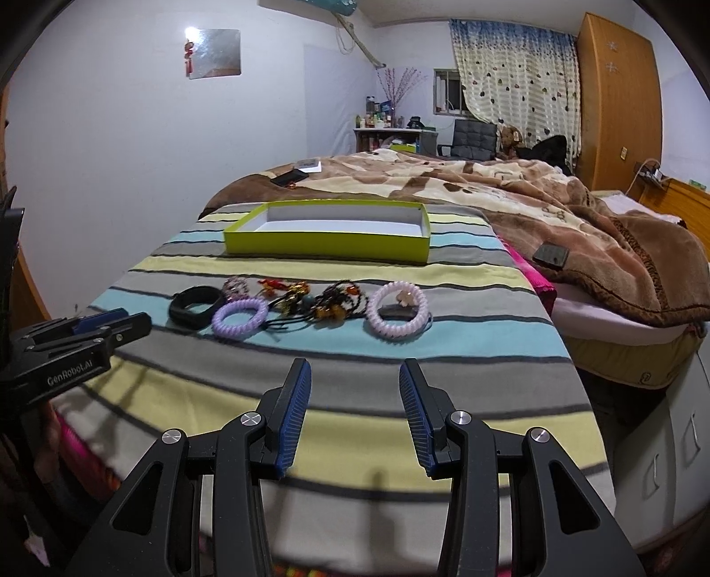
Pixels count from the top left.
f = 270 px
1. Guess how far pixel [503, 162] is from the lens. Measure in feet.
~4.1 feet
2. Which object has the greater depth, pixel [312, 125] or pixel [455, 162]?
pixel [312, 125]
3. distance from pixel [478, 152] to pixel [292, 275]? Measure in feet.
~8.3 feet
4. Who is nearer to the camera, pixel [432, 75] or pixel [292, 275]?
pixel [292, 275]
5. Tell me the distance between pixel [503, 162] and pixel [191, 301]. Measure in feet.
~5.4 feet
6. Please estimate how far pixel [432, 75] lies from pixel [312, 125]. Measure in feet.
~4.7 feet
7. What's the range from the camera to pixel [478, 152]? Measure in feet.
~6.8 feet
